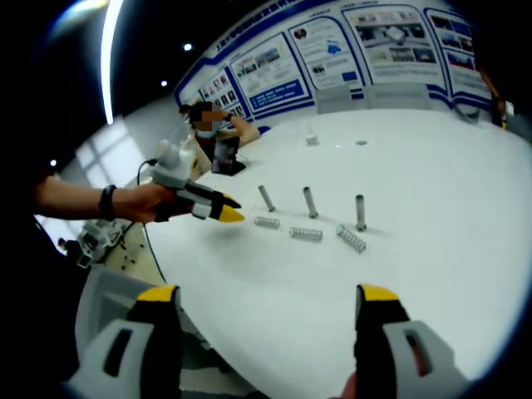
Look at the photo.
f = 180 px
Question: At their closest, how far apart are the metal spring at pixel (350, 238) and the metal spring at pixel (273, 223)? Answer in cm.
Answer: 10.5

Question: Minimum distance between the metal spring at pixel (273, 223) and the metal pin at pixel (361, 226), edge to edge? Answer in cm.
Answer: 13.3

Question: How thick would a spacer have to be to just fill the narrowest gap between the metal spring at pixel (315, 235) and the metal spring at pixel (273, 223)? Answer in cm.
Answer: 3.3

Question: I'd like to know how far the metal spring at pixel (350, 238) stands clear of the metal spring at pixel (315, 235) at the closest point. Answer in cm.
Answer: 2.2

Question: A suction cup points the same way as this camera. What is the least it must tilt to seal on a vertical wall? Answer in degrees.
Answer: 30

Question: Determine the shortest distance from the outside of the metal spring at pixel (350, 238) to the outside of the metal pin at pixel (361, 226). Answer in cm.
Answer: 1.3

